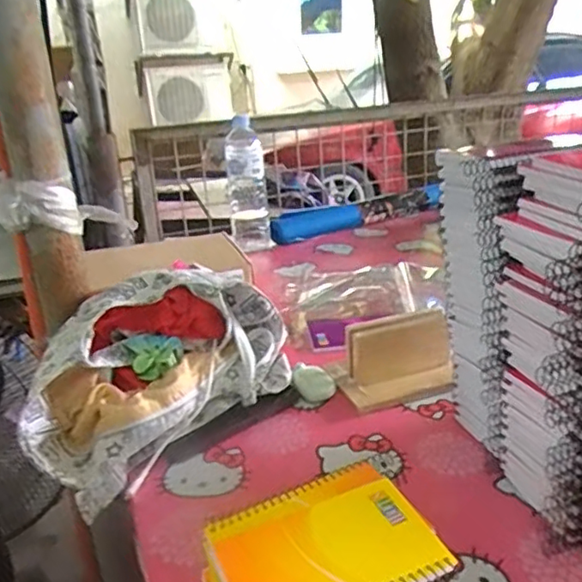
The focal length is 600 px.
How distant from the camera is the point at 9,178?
627mm

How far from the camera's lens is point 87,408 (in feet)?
1.992

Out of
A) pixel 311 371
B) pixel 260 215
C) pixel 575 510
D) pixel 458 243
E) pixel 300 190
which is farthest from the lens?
pixel 300 190

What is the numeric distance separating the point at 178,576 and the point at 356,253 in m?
0.791

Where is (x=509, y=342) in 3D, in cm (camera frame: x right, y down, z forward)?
(18.5, 4.3, 50.6)

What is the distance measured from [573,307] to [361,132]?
1.107m

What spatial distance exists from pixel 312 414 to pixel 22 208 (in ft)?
1.242

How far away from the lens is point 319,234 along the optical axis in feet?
4.208

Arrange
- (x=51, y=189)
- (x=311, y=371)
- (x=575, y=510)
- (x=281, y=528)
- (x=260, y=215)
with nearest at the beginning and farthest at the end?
(x=281, y=528) → (x=575, y=510) → (x=51, y=189) → (x=311, y=371) → (x=260, y=215)

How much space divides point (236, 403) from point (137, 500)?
15.8 cm

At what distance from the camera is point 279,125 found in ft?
4.407

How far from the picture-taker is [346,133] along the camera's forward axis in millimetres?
1432

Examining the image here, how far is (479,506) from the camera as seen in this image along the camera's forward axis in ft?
1.709

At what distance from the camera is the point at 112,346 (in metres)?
0.657

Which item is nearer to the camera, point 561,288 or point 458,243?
point 561,288

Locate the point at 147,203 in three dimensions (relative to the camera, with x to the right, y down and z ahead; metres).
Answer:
(-0.311, -0.188, 1.295)

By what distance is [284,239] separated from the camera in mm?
1238

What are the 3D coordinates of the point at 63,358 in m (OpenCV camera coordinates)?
(-0.224, 0.066, 0.587)

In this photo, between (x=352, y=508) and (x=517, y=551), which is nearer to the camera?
(x=352, y=508)

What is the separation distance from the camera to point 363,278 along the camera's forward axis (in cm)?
102.4

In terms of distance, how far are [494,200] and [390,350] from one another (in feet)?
0.839

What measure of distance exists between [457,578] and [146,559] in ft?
0.820
